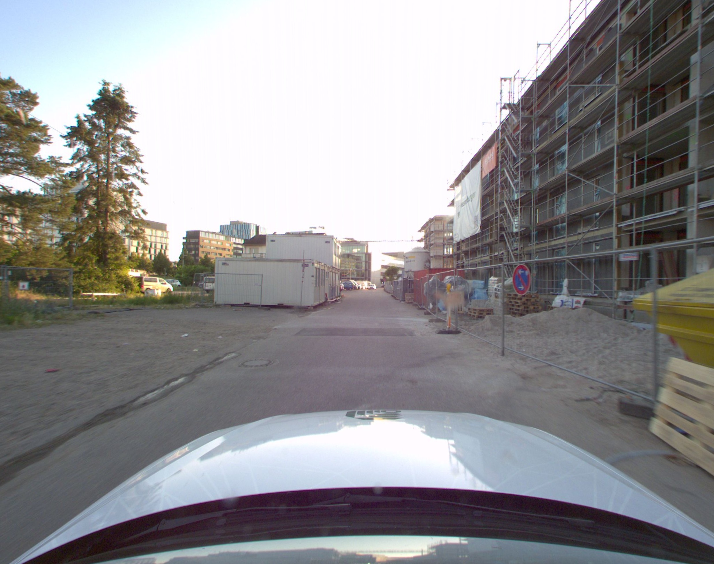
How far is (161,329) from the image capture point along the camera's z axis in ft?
34.7

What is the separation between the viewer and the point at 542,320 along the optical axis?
1043cm

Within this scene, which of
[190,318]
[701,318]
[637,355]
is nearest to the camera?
[701,318]

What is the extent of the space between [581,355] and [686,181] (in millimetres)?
7783

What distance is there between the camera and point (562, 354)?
709 centimetres

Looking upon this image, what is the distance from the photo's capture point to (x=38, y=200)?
22053 millimetres

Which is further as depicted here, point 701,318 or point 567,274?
point 567,274

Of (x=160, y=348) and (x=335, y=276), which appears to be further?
(x=335, y=276)

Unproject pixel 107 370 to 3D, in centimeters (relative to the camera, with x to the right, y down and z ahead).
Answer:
(-423, 148, 592)

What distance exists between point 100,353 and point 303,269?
504 inches

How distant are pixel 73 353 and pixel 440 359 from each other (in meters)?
7.44

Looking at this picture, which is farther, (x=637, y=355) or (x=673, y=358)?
(x=637, y=355)

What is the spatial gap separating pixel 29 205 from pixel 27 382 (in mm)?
23234

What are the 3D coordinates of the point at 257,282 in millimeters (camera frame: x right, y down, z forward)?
(-5979, 15, 20705)

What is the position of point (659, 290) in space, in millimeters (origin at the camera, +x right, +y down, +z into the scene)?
(3872, 110, 4180)

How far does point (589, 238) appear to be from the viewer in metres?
15.1

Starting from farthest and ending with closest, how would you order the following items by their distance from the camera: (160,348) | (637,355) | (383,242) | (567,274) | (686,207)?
(383,242) → (567,274) → (686,207) → (160,348) → (637,355)

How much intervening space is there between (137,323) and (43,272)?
18.3 metres

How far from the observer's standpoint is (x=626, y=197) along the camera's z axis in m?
12.1

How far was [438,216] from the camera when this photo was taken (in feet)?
180

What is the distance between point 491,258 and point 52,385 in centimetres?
2812

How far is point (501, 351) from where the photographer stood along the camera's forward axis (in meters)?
7.15

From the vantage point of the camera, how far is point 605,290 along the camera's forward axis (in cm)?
1266
